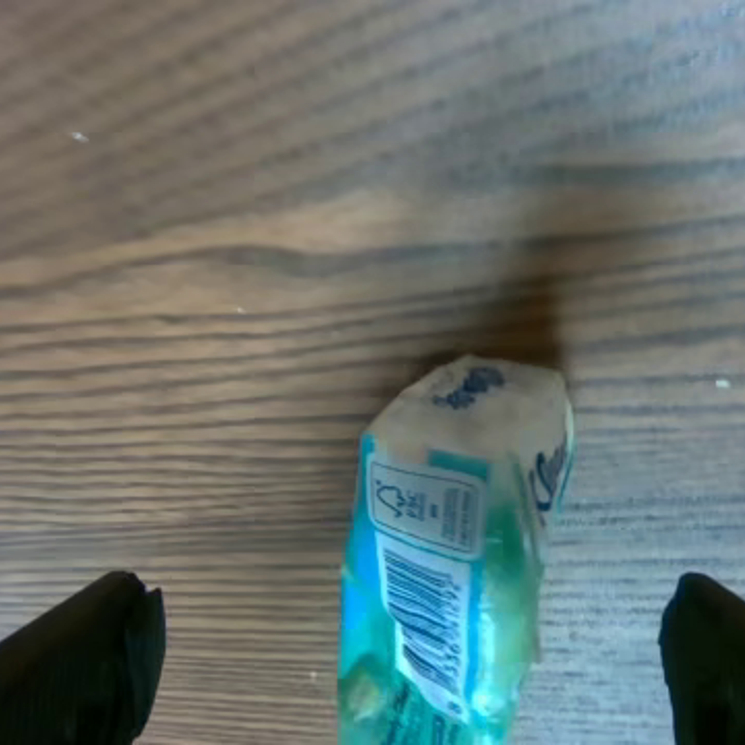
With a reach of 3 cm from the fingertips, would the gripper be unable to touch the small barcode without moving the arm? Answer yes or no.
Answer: no
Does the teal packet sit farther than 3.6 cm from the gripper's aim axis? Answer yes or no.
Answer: no
